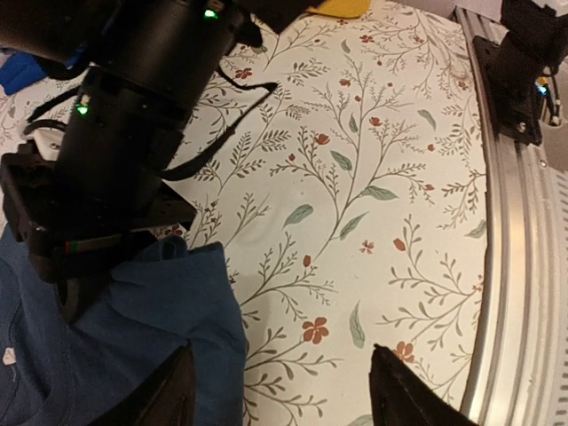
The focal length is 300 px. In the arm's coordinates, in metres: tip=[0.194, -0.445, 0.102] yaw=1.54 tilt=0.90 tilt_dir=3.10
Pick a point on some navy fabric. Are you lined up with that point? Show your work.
Navy fabric: at (56, 382)
Where the gripper would land if it went straight down: (280, 355)
Error right in the picture ≈ -0.160 m
Error up in the picture ≈ -0.039 m
Picture right, in the arm's axes = (cos(yaw), sin(yaw)) = (cos(1.54), sin(1.54)) = (0.031, 1.000)
Picture up, in the arm's axes = (-sin(yaw), cos(yaw)) = (-1.000, 0.031)
Move = error right × picture right + error up × picture up = -0.160 × (0.031, 1.000) + (-0.039) × (-1.000, 0.031) = (0.034, -0.161) m
Target = tip + move = (0.194, -0.445) + (0.034, -0.161) = (0.228, -0.606) m
Distance to move = √(0.034² + (-0.161)²) = 0.165 m
Lined up (within 0.02 m)? 0.165 ≥ 0.02, so no
